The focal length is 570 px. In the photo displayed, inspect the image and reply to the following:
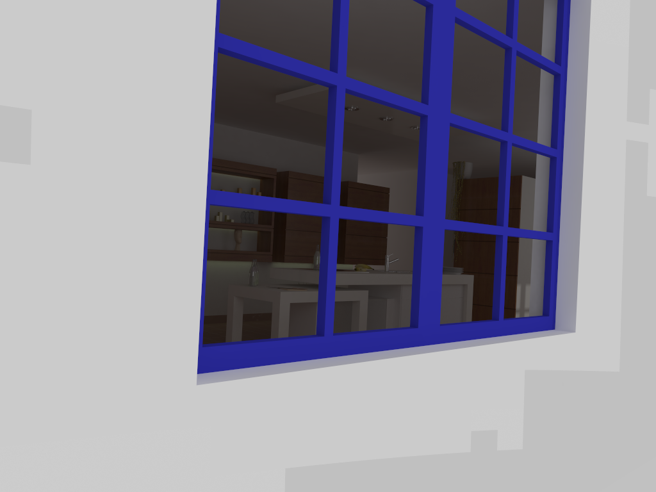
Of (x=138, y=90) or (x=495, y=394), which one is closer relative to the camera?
(x=138, y=90)

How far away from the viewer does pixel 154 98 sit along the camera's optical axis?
1035mm

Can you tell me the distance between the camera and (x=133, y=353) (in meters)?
1.02

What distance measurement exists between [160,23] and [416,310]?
3.52 feet

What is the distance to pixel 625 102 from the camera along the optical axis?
2.55 m

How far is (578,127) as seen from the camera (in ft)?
7.52

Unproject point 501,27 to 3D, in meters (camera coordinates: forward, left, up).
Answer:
(3.70, -1.13, 1.43)

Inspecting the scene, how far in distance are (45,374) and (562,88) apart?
216 centimetres

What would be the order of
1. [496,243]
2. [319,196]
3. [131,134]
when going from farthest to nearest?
[319,196] → [496,243] → [131,134]

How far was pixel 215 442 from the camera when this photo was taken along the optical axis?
1.14 metres

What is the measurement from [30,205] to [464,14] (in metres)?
1.47

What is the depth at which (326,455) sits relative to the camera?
4.45 ft

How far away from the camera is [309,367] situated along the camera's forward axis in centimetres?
134

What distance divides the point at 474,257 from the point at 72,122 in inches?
263

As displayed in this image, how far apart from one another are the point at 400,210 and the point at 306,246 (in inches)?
126

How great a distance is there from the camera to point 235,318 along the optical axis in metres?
4.92

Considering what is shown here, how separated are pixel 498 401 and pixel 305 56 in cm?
333

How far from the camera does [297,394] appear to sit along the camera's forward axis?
4.23ft

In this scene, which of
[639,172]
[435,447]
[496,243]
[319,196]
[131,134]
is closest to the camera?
[131,134]

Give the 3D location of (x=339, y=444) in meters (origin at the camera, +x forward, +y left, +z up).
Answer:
(1.39, -0.03, -0.49)

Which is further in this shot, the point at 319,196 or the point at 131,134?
the point at 319,196

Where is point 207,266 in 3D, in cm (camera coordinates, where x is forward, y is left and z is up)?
(706, 149, -26)

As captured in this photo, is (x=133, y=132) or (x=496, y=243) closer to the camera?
(x=133, y=132)
